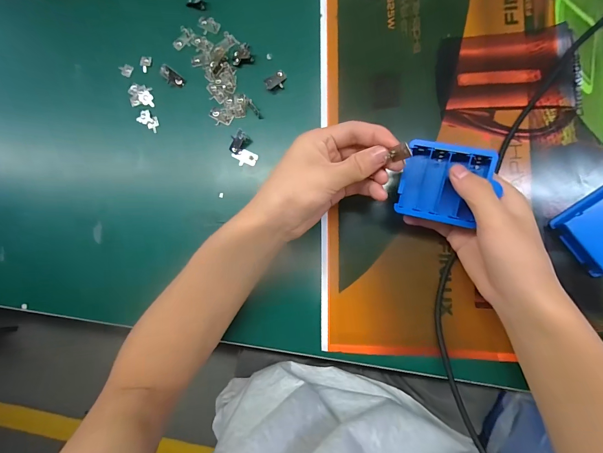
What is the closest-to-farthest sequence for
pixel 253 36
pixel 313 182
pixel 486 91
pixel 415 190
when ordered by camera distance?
1. pixel 313 182
2. pixel 415 190
3. pixel 486 91
4. pixel 253 36

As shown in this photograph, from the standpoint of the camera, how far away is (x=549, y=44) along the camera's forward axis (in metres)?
0.31

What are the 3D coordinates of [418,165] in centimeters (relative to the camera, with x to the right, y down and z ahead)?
(10.8, -5.6, 28.1)

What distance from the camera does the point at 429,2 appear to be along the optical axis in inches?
13.04

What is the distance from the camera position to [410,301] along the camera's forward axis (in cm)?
31.7

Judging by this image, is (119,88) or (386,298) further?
(119,88)

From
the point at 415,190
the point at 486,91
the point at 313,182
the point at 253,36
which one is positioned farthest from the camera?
the point at 253,36

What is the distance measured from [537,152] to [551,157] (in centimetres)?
1.4

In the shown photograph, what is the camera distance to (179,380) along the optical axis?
0.29 metres

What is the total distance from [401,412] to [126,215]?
397 mm

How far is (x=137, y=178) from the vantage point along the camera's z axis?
0.37 m

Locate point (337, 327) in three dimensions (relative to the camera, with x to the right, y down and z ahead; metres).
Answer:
(0.038, 0.106, 0.320)

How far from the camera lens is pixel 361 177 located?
0.26m

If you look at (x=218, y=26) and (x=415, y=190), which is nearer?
(x=415, y=190)

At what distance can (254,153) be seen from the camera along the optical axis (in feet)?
1.15

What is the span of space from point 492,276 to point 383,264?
103 millimetres

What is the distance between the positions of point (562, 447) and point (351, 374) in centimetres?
21.0

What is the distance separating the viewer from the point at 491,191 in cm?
23.6

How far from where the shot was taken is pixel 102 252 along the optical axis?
369 millimetres

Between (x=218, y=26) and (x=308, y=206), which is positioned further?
(x=218, y=26)

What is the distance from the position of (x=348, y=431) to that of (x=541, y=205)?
0.29 meters

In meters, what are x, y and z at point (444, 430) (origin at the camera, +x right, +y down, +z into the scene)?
(0.171, 0.244, 0.364)

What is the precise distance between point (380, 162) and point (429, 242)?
11.7cm
